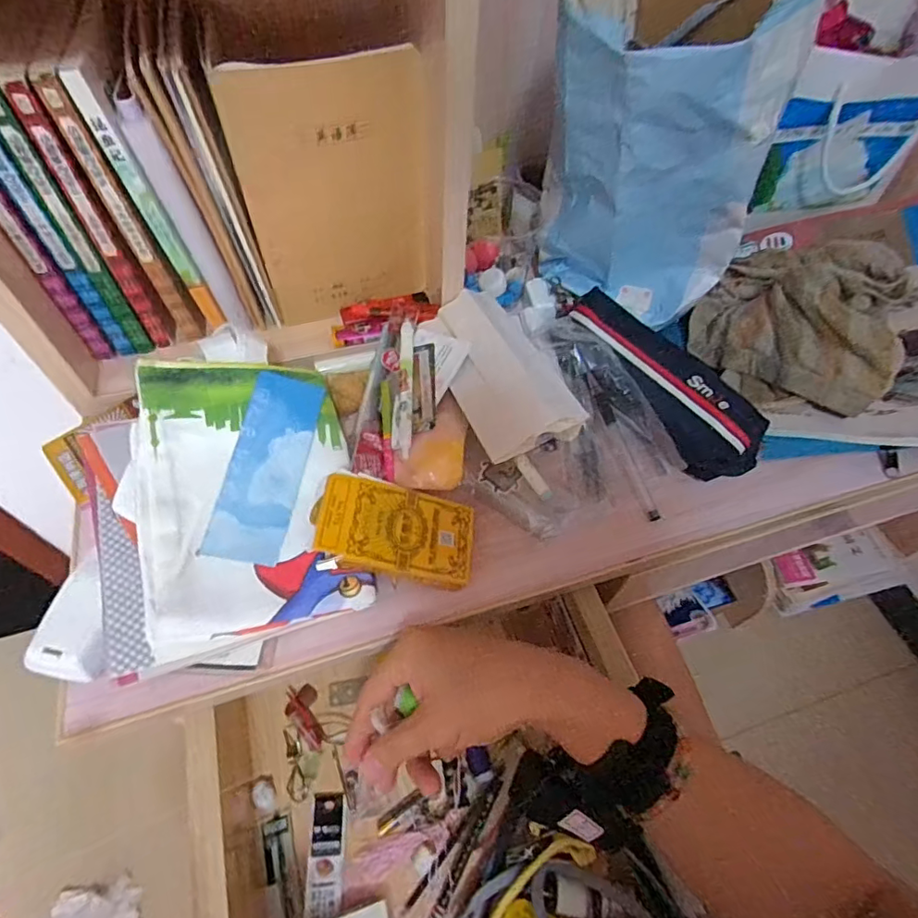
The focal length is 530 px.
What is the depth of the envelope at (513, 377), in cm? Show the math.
Endpoints: (462, 289), (561, 437)
Actual size ≈ 14.3 cm
Size in pixels = √((561 − 462)² + (437 − 289)²) = 178 px
Depth = focal length × actual size ÷ size in pixels = 530 × 14.3 ÷ 178 = 42.6 cm
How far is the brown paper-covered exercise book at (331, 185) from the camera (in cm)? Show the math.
Endpoints: (317, 61), (317, 321)
Actual size ≈ 20.6 cm
Size in pixels = 321 − 61 = 260 px
Depth = focal length × actual size ÷ size in pixels = 530 × 20.6 ÷ 260 = 42.0 cm
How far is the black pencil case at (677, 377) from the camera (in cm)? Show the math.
Endpoints: (573, 305), (753, 469)
Actual size ≈ 19.8 cm
Size in pixels = √((753 − 573)² + (469 − 305)²) = 244 px
Depth = focal length × actual size ÷ size in pixels = 530 × 19.8 ÷ 244 = 43.0 cm
